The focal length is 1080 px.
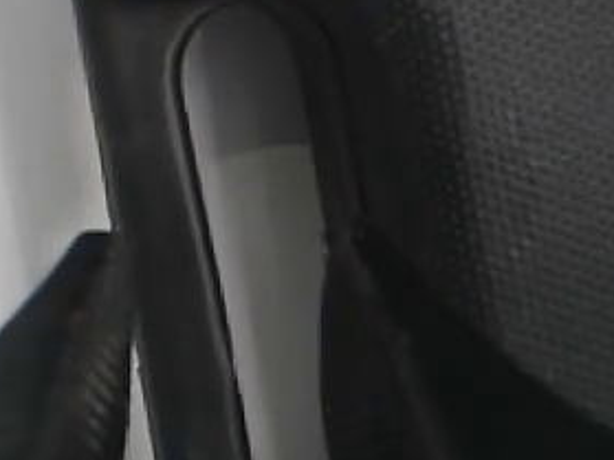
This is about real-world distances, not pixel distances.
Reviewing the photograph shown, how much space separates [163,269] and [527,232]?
54 mm

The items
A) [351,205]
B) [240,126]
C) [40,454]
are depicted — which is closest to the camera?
[40,454]

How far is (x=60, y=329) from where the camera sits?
0.304 ft

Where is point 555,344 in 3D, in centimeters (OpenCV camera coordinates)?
(3.5, 1.6, 16.4)

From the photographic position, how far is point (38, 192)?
19.7 cm

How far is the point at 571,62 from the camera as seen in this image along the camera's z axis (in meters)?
0.160

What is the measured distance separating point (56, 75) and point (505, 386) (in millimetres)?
130

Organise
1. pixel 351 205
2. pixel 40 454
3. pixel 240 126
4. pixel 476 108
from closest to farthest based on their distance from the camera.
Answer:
pixel 40 454 → pixel 476 108 → pixel 351 205 → pixel 240 126

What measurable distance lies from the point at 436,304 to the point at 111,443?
1.30 inches

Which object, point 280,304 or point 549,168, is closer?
point 549,168

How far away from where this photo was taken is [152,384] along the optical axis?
0.165 m

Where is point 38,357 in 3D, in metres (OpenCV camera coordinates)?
(-0.022, 0.010, 0.088)

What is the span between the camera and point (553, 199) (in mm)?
162

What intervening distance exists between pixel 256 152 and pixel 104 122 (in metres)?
0.048

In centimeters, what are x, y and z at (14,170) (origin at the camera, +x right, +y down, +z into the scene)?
(-5.3, -1.1, 19.5)

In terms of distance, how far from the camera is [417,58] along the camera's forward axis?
15.7 cm

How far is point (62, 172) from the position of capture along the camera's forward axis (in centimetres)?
19.7

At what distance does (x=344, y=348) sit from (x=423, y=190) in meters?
0.054

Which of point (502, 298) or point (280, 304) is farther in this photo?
point (280, 304)

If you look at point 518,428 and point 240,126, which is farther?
point 240,126

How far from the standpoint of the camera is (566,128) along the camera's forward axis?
161mm

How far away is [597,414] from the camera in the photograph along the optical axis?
16.6 centimetres
